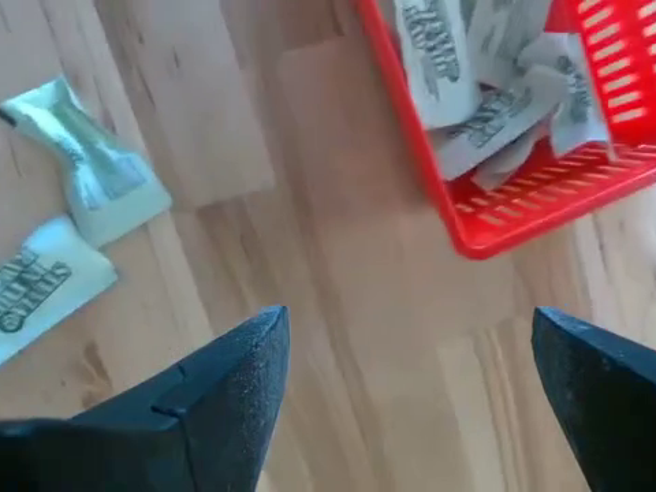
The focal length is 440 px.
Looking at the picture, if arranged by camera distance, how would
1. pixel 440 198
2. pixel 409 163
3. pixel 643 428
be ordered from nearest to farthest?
pixel 643 428
pixel 440 198
pixel 409 163

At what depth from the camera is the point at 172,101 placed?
18.1cm

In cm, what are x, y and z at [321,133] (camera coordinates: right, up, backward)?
(-0.2, 4.6, -18.4)

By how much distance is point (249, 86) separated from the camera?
0.597 ft

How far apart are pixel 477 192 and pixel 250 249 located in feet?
0.319

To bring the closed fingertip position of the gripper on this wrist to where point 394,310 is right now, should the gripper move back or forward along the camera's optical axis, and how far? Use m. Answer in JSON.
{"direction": "forward", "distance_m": 0.083}

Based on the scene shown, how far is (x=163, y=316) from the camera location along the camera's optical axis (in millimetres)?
186

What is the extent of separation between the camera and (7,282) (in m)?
0.181

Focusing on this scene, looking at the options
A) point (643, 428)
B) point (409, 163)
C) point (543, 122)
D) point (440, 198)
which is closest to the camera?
point (643, 428)

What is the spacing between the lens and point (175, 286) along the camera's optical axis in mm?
186

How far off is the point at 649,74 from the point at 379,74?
0.348 feet

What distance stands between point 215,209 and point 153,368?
69 millimetres

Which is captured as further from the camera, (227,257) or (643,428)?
(227,257)

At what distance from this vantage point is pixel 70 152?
17.7 centimetres

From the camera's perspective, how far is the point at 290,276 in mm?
188

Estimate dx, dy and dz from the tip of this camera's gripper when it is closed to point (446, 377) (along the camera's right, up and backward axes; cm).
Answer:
(3.2, -4.0, -8.6)

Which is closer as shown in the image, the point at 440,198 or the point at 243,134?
the point at 440,198

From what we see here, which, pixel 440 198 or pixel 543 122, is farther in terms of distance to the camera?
pixel 543 122

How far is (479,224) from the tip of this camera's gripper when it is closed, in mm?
58

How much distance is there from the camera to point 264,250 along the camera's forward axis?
0.611 ft

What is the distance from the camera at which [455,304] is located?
19.2cm

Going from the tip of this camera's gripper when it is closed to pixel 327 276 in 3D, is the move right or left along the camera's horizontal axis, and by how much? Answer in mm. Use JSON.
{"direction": "left", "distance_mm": 21}

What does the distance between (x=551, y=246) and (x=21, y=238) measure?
0.219 m

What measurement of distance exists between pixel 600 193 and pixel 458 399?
109mm

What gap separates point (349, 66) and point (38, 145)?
124 millimetres

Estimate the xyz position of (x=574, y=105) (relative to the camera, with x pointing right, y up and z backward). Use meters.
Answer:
(0.092, 0.053, -0.157)

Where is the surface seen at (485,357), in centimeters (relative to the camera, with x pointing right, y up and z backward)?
(7.2, -5.0, -19.4)
